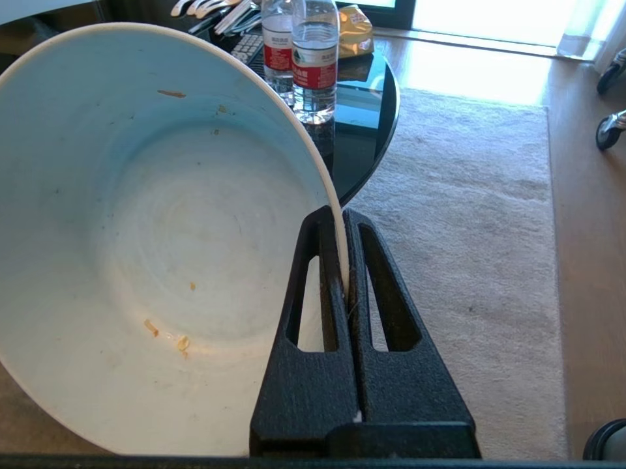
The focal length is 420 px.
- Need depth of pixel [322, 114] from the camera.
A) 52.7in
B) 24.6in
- B) 24.6in
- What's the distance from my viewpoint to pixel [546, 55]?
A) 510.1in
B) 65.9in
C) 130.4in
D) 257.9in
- B) 65.9in
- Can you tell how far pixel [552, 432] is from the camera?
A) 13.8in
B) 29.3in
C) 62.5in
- B) 29.3in
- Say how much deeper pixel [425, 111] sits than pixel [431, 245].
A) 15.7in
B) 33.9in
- A) 15.7in
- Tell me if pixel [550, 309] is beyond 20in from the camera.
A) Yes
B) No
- A) Yes
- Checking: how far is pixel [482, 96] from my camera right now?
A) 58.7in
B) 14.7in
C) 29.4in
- A) 58.7in
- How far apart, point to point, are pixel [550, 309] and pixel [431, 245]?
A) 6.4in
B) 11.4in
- B) 11.4in
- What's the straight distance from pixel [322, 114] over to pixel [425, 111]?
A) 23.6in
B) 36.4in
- B) 36.4in
